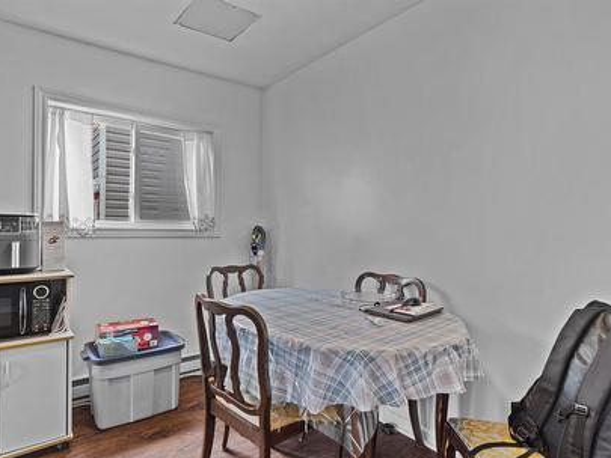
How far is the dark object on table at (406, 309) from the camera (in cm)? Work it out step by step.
Endpoints: (369, 315), (440, 305)
True size ≈ 34.1 cm
Size in pixels = √((440 - 369)² + (315 - 305)²) = 72 px
Focal length ≈ 370 px
Depth = focal length × true size / size in pixels = 370 × 34.1 / 72 = 175.2 cm
